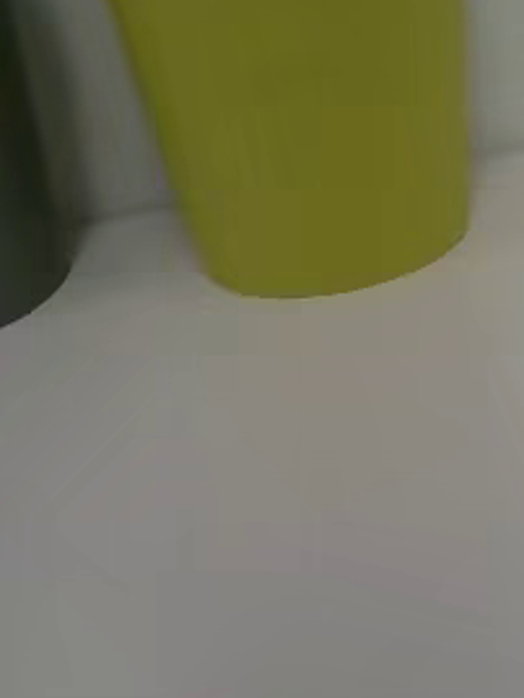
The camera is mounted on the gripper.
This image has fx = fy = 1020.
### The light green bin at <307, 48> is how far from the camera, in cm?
46.0

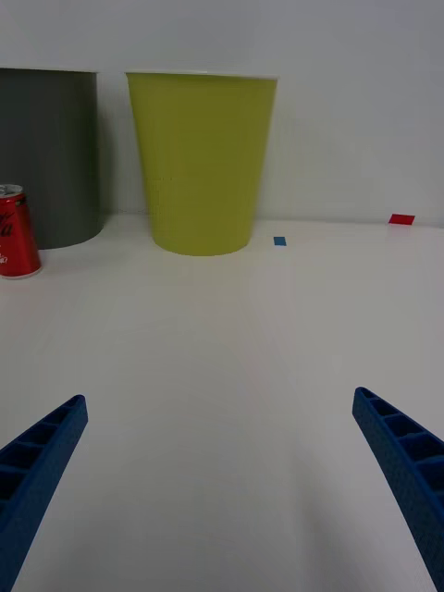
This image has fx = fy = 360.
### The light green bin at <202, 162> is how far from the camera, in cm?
44.9

